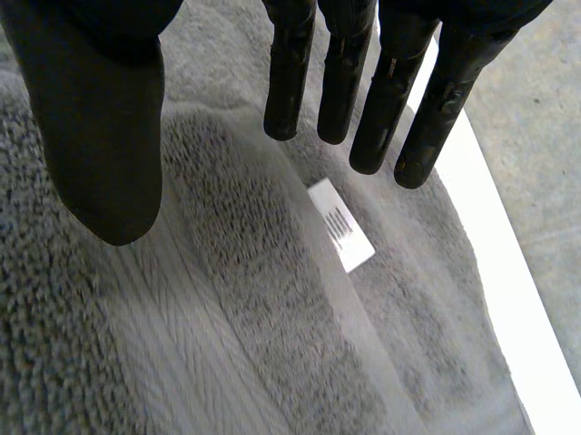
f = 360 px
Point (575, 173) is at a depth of 50 cm.
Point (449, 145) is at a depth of 50 cm.
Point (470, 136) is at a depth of 60 cm.
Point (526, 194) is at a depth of 54 cm.
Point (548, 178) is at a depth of 52 cm.
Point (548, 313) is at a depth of 48 cm.
